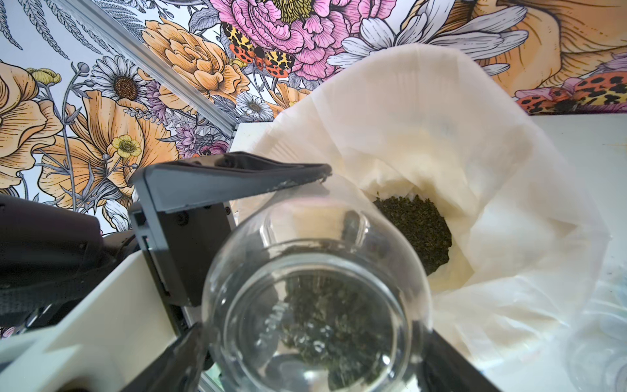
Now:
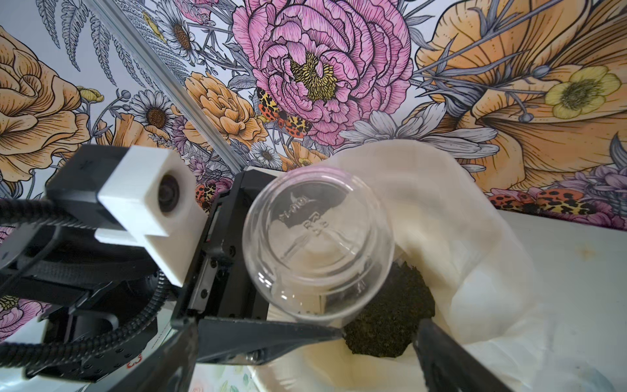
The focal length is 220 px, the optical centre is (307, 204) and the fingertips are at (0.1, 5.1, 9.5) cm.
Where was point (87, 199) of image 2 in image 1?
out of view
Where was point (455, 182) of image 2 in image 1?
[471, 89]
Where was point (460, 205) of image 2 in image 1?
[478, 118]
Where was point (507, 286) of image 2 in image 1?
[539, 206]
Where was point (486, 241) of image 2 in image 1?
[513, 156]
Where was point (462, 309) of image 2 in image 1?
[482, 237]
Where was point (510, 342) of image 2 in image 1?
[545, 277]
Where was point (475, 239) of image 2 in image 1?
[499, 157]
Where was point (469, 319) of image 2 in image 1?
[490, 249]
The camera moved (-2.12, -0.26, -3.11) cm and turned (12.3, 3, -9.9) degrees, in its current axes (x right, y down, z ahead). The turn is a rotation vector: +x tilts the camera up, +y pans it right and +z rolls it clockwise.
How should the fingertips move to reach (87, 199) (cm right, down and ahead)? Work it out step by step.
Match in image 1: out of view, so can't triangulate
Depth by eye ≈ 8.9 cm
Right of the camera = (x − centre x) × depth / focal length = (87 − 307) × 8.9 / 220 = -8.9 cm
Down from the camera = (y − centre y) × depth / focal length = (199 − 204) × 8.9 / 220 = -0.2 cm
Offset = (right, down, depth) − fingertips = (-8.9, -0.2, 8.9) − (0.1, 5.1, 9.5) = (-9.0, -5.3, -0.6) cm
Would closing now pinch that exact spot? no
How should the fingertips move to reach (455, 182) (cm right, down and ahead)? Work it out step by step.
Match in image 1: (471, 89)
Lens distortion: small, but non-square pixels can throw off triangulation
Depth by eye ≈ 22.6 cm
Right of the camera ≈ 15.2 cm
Down from the camera ≈ -2.1 cm
Offset = (right, down, depth) − fingertips = (15.2, -2.1, 22.6) − (0.1, 5.1, 9.5) = (15.1, -7.2, 13.1) cm
Would closing now pinch that exact spot? no
